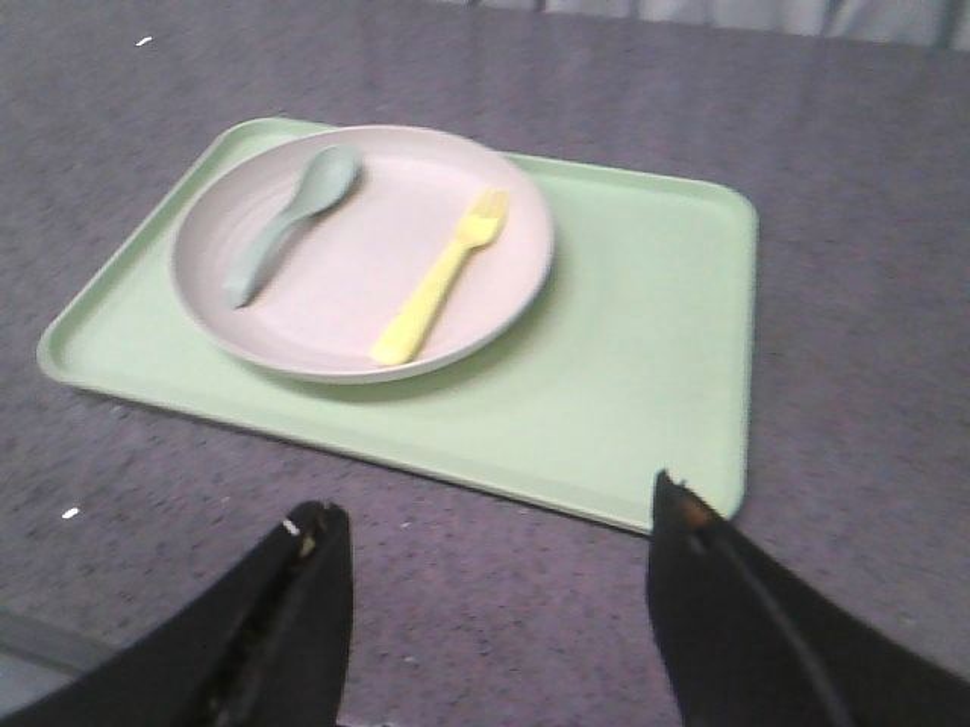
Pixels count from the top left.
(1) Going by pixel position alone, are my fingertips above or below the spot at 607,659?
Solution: The fingertips appear above the spot at 607,659 in the camera image.
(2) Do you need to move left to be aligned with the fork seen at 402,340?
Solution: Yes
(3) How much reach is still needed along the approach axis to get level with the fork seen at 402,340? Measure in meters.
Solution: I'd say 0.293 meters.
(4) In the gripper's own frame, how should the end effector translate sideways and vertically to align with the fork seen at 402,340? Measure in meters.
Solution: Move the gripper 0.049 meters to the left and 0.072 meters down.
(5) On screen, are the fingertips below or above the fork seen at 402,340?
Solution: In the photo, the fingertips are below the fork seen at 402,340.
